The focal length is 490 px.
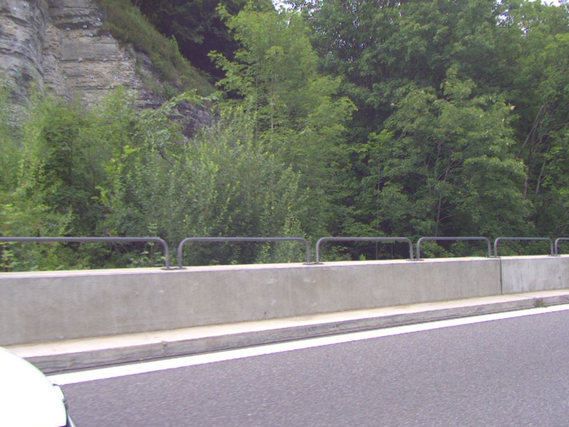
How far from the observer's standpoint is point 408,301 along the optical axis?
8.53 meters

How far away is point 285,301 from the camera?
7087 millimetres

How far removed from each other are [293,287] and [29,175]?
714cm

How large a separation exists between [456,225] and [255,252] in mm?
20835

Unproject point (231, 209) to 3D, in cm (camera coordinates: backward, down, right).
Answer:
(-1074, -9, -121)

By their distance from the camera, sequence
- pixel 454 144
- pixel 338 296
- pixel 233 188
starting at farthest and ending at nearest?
pixel 454 144 → pixel 233 188 → pixel 338 296

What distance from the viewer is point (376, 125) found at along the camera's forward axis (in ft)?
92.7

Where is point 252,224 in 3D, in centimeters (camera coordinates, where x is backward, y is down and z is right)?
(-1208, 26, -83)

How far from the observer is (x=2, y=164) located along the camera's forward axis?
12.0 m

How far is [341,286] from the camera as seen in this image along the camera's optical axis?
7.85 metres

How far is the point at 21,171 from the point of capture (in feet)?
33.0

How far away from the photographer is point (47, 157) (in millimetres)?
11683

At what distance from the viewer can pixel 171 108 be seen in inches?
583

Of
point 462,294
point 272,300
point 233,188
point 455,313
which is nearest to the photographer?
point 272,300

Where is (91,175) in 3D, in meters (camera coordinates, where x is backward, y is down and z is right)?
(-13.20, -1.03, -5.50)

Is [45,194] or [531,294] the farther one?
[45,194]

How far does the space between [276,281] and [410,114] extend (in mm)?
18667

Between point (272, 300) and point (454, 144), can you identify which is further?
point (454, 144)

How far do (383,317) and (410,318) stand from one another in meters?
0.56

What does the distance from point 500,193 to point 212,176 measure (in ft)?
49.9

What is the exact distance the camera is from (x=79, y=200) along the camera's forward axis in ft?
42.4

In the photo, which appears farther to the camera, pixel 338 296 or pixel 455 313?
pixel 455 313

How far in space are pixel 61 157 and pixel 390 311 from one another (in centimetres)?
886
